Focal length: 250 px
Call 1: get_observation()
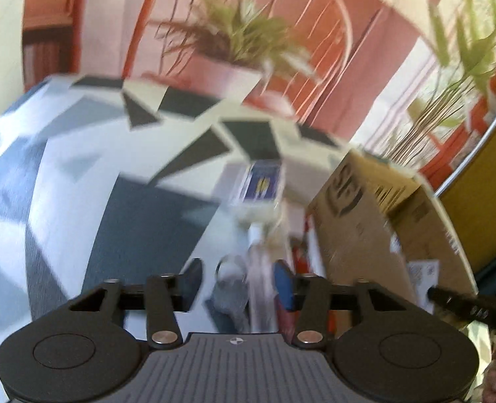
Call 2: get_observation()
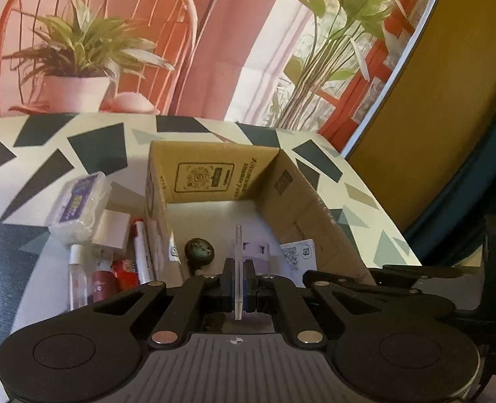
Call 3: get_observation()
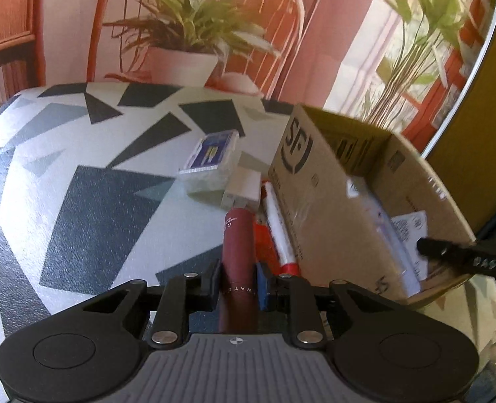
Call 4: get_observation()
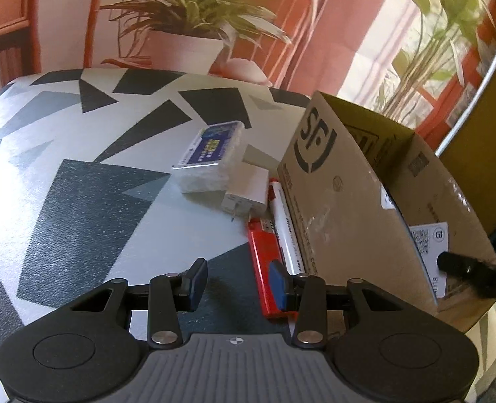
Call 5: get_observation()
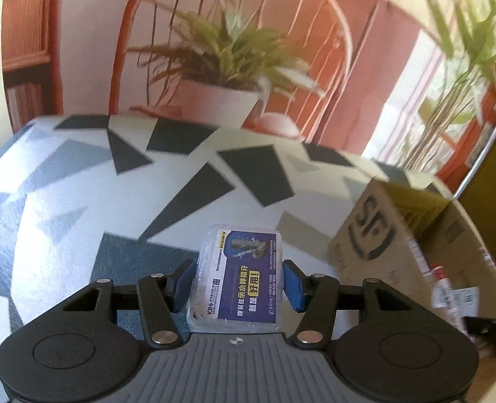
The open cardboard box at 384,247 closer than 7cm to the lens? nope
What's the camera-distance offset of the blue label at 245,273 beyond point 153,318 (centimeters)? About 5.5cm further away.
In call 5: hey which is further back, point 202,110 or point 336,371 Point 202,110 is the more distant one.
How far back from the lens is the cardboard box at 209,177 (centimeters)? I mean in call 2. Somewhere near 26.2cm.
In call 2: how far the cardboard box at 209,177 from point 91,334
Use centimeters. Approximately 22.0cm.
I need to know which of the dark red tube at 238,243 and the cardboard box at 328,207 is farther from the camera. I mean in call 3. The cardboard box, I'd say.
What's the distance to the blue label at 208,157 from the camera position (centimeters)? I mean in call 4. 19.1cm.
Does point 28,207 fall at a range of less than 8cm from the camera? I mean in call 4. nope
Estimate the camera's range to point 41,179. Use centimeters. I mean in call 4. Close to 17.1cm.
